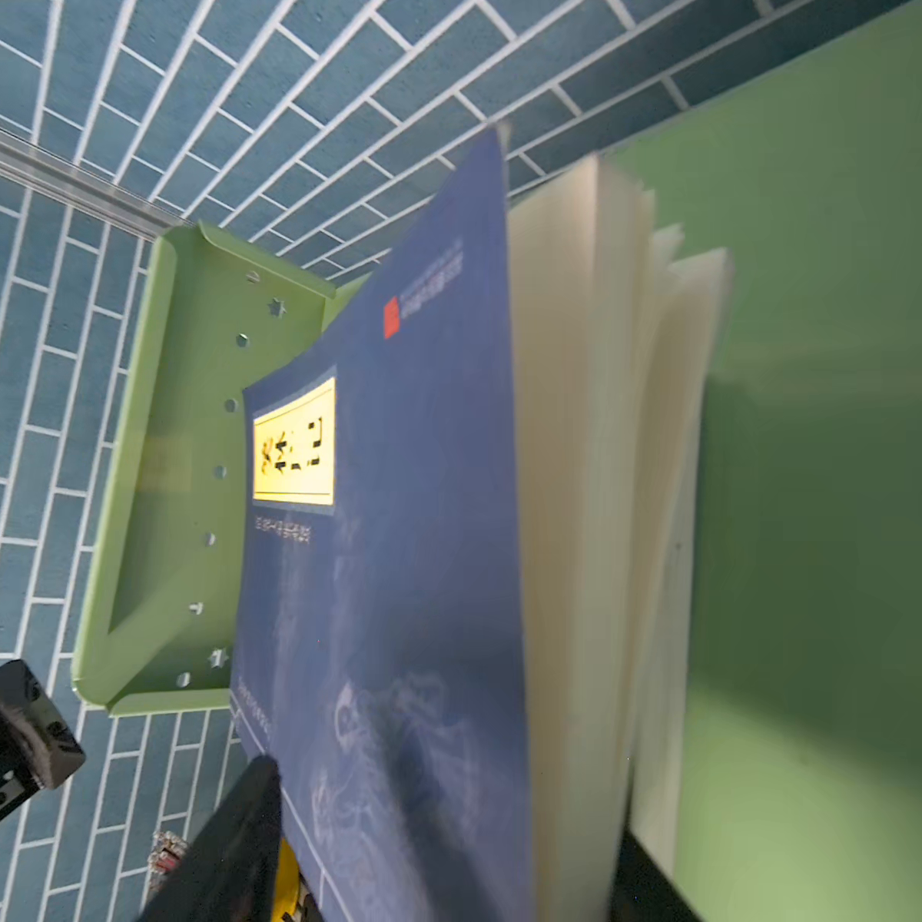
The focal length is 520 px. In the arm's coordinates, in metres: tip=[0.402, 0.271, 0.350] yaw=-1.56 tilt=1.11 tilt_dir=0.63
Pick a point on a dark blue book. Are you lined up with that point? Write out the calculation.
Dark blue book: pixel (427, 814)
Where the gripper would land if lowered straight down: (395, 781)
Gap right in the image ≈ 0.014 m
Gap up in the image ≈ -0.002 m
Image right, in the arm's axes = (cos(yaw), sin(yaw)) = (cos(-1.56), sin(-1.56)) = (0.011, -1.000)
Image up, in the arm's axes = (-sin(yaw), cos(yaw)) = (1.000, 0.011)
Move = gap right × image right + gap up × image up = 0.014 × (0.011, -1.000) + (-0.002) × (1.000, 0.011) = (-0.002, -0.014) m
New position = tip + move = (0.402, 0.271) + (-0.002, -0.014) = (0.400, 0.257) m
Distance to move = √((-0.002)² + (-0.014)²) = 0.014 m
Lined up (within 0.02 m)? 0.014 < 0.02, so yes
